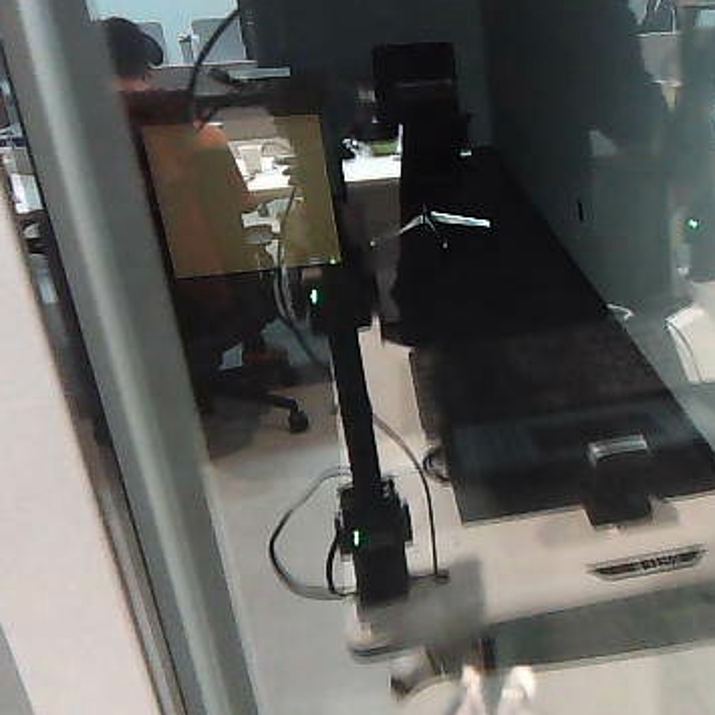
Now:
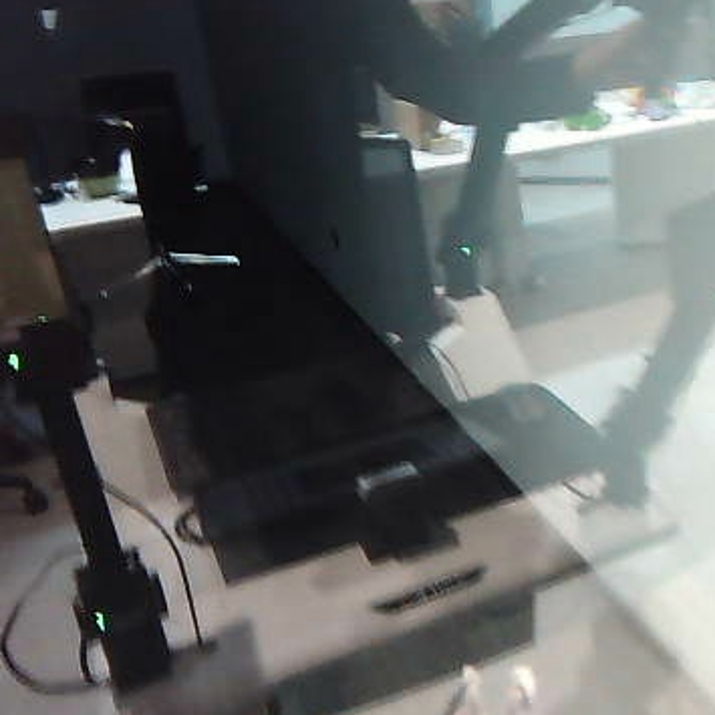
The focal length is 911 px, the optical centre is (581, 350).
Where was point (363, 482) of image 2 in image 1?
[594, 448]
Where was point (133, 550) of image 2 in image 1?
[390, 479]
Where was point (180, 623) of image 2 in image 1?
[421, 552]
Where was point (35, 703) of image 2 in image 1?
[291, 601]
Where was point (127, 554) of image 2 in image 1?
[385, 482]
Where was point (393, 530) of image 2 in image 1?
[616, 499]
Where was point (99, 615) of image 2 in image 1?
[356, 533]
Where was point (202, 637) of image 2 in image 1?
[438, 568]
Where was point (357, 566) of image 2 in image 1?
[580, 528]
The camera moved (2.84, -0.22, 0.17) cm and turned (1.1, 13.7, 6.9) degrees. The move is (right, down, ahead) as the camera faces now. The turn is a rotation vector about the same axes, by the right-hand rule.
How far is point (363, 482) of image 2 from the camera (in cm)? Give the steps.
In image 1: (594, 448)
Lens distortion: small
With the camera's turn undone = (594, 448) rotated by (-1.1, -13.7, -6.9) degrees = (386, 479)
Shift in x = 386 − 363 = 23 px
Pixels from centre = 386 − 581 = -195 px
Depth = (focal length × move right − pixels from centre × move ahead) / shift = (911 × 2.84 − (-195) × 0.17) / 23 = (2587.24 − (-33.15)) / 23 = 2620.39 / 23 = 113.9 cm
